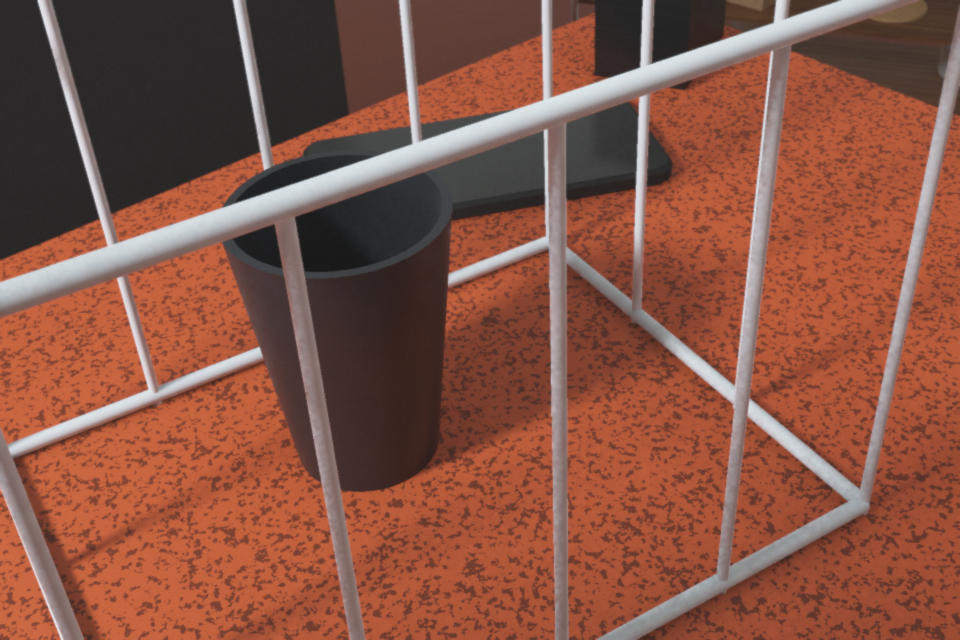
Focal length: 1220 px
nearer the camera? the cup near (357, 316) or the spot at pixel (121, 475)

The cup near (357, 316).

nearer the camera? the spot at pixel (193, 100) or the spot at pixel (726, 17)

The spot at pixel (193, 100).

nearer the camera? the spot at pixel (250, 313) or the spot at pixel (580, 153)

The spot at pixel (250, 313).

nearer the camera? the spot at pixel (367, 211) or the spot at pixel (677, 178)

The spot at pixel (367, 211).

